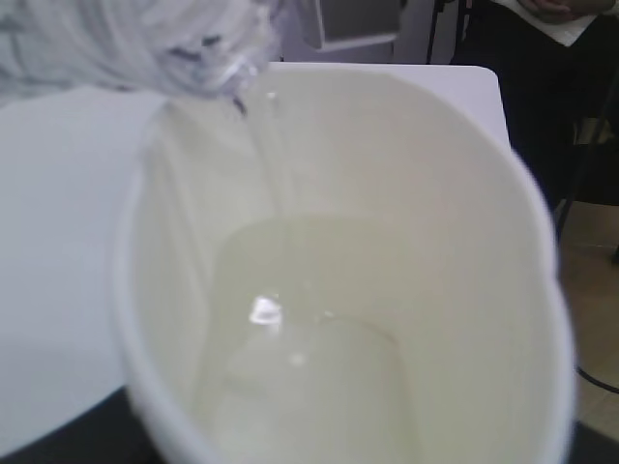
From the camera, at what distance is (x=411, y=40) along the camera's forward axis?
160.4 cm

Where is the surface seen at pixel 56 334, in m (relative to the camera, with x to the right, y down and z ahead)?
(-0.172, 0.081, 0.326)

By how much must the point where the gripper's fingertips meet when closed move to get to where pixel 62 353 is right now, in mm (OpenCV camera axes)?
(-164, 58, 194)

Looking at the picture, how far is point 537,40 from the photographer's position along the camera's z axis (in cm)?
107.9

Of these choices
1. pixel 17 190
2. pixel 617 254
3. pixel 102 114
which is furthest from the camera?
pixel 617 254

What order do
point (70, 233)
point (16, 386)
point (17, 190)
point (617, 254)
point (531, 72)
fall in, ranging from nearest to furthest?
point (16, 386), point (70, 233), point (17, 190), point (531, 72), point (617, 254)

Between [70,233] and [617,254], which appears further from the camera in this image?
[617,254]

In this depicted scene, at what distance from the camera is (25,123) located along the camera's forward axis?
0.568 m

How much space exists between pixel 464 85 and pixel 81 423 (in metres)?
0.570

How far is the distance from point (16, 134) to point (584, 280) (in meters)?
1.374

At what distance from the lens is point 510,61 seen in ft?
3.808

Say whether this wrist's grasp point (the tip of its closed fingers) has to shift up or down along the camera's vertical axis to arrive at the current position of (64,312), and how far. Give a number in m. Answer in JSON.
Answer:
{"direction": "down", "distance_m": 0.037}

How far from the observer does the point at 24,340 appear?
32.5 cm

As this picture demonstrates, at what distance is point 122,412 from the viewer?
0.245 ft

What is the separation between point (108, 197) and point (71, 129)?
0.161 meters

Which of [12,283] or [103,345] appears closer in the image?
[103,345]

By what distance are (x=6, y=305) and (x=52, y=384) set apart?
0.090m

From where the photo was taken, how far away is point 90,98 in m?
0.609

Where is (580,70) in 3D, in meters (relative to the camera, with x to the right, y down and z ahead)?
(0.611, -0.330, 1.081)

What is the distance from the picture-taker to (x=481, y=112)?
1.692ft

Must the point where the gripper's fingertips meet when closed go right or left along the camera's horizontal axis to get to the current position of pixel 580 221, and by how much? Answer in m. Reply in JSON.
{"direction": "right", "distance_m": 0.847}

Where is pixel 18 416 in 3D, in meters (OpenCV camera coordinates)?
(-0.171, 0.118, 0.282)

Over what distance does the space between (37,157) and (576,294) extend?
1.314 m

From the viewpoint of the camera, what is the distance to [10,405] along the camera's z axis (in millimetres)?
288

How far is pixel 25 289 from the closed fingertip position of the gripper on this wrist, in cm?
32.4

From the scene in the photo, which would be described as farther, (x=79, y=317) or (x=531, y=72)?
(x=531, y=72)

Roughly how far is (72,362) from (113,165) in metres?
0.235
